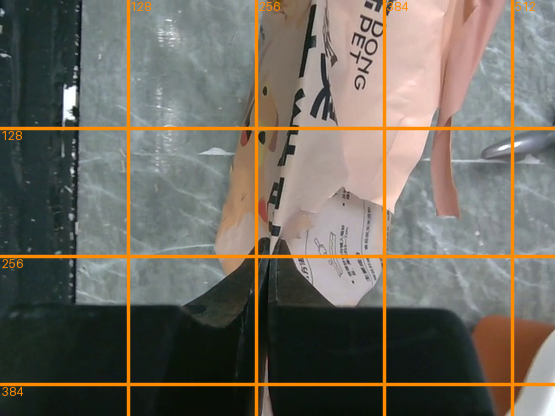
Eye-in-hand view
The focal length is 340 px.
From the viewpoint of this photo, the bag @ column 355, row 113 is 16.8 cm away.
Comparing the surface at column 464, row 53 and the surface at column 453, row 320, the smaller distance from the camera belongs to the surface at column 453, row 320.
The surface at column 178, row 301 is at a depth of 29.2 cm.
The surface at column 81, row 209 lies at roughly 28.4 cm from the camera.
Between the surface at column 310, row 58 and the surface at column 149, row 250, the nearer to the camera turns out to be the surface at column 310, row 58.
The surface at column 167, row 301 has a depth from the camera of 29.1 cm.
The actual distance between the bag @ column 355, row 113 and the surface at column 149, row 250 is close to 21.1 cm.
